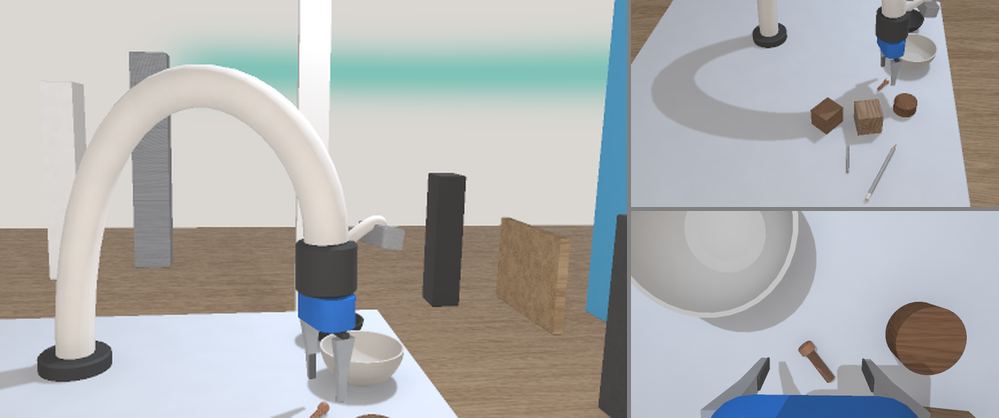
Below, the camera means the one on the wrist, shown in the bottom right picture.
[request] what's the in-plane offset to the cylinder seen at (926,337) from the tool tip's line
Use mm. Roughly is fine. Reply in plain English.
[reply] The sideways and vertical offset from the gripper's axis to the cylinder seen at (926,337) is 75 millimeters to the right and 15 millimeters up.
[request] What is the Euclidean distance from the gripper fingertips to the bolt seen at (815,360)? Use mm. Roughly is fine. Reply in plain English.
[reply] The bolt seen at (815,360) sits 23 millimeters from the gripper's fingertips.
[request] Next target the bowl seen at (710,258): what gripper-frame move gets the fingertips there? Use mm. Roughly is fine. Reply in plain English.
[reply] The gripper-frame move from the fingertips to the bowl seen at (710,258) is 75 millimeters to the left, 69 millimeters up and 26 millimeters forward.
